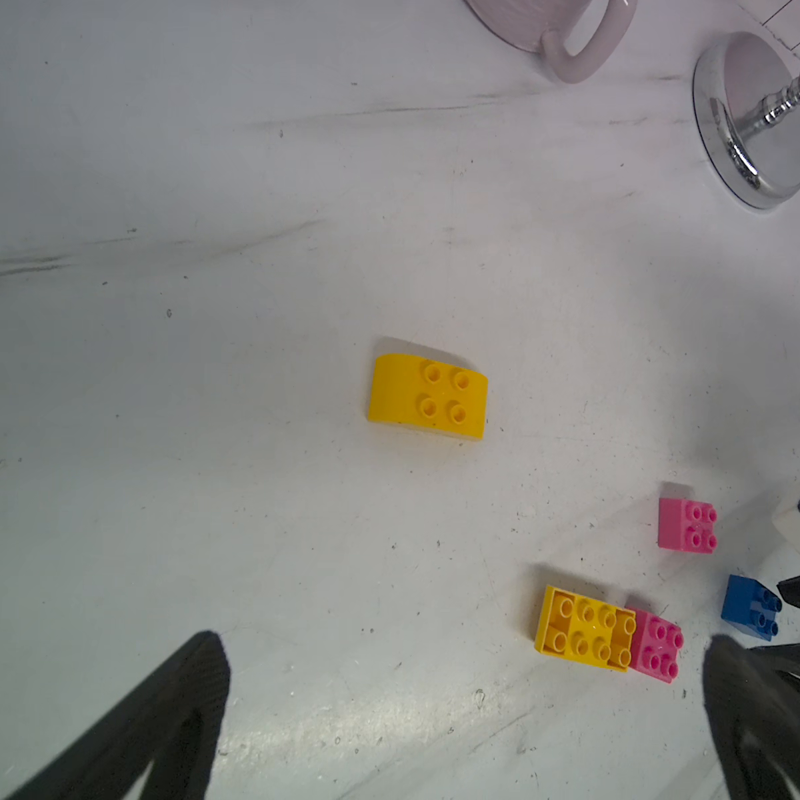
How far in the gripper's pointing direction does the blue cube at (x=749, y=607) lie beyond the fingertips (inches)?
6.3
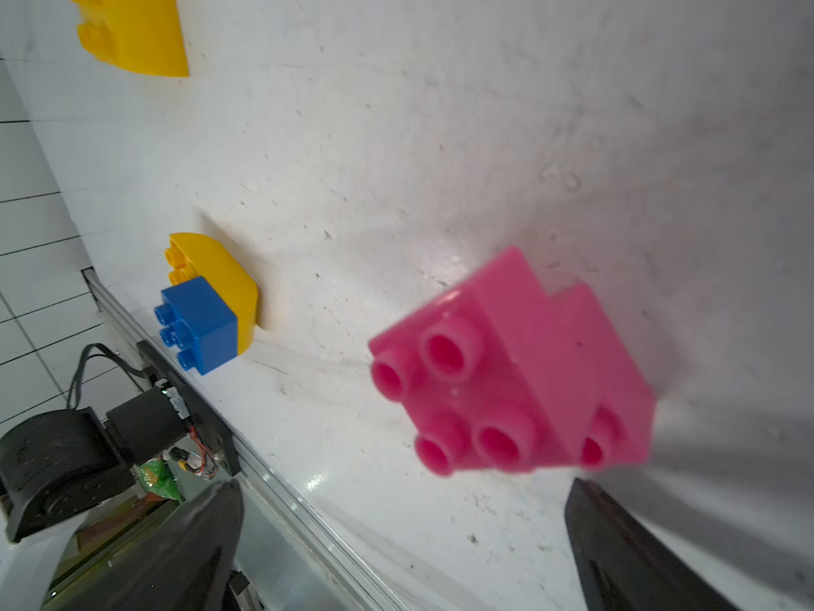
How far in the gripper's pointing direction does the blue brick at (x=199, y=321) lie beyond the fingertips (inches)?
2.9
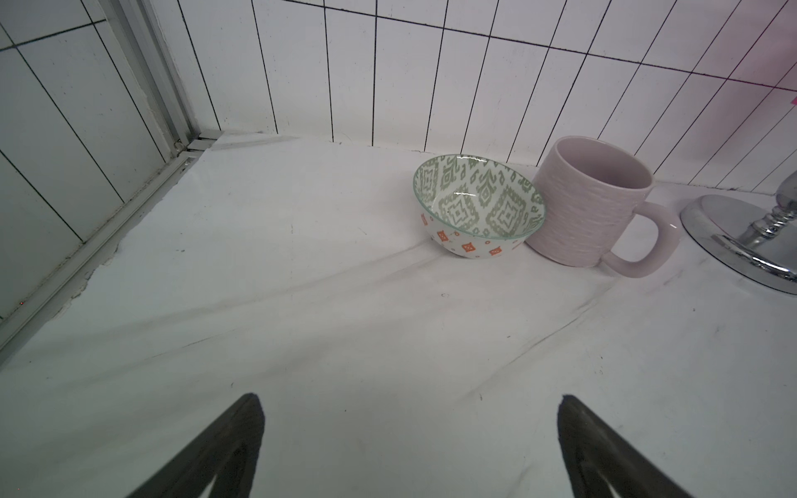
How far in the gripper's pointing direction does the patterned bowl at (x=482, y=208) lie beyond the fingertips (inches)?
7.9
